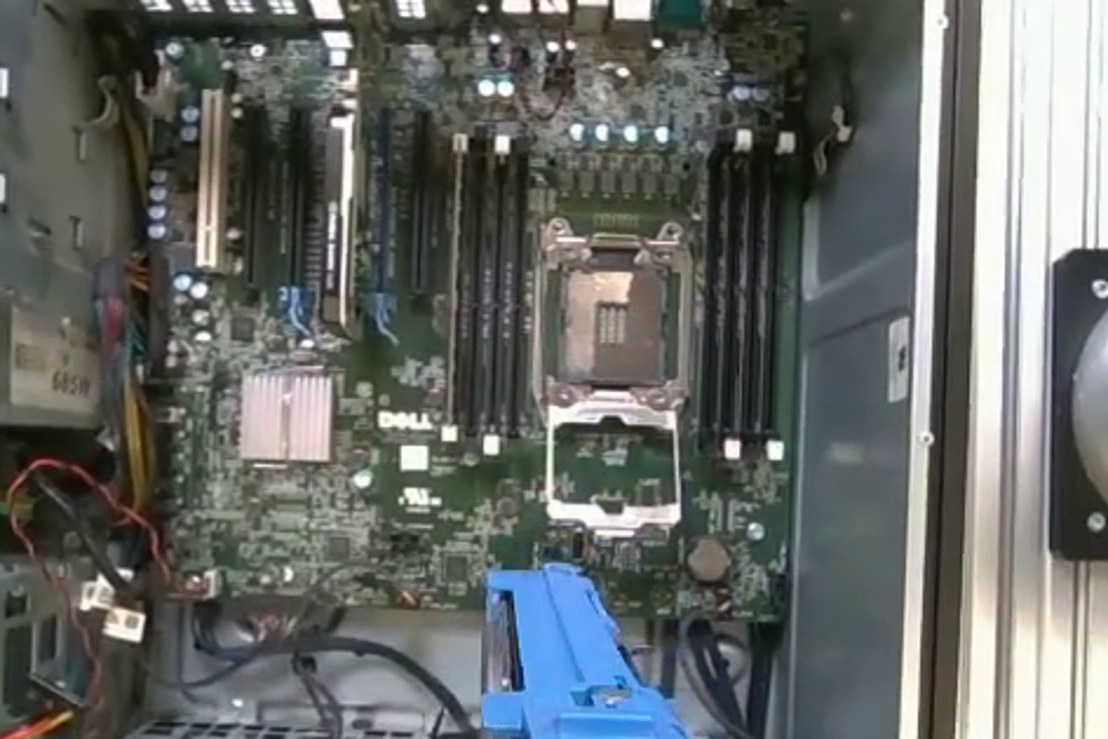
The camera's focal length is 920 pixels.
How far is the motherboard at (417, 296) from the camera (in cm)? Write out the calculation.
Physical span ≈ 30.8 cm
Edge pixels: (172, 287), (795, 310)
Apparent span = √((795 - 172)² + (310 - 287)²) = 623 px
Depth = focal length · physical span / apparent span = 920 · 30.8 / 623 = 45.5 cm
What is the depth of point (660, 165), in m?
0.45
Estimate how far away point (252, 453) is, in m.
0.45
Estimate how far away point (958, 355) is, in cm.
30.6
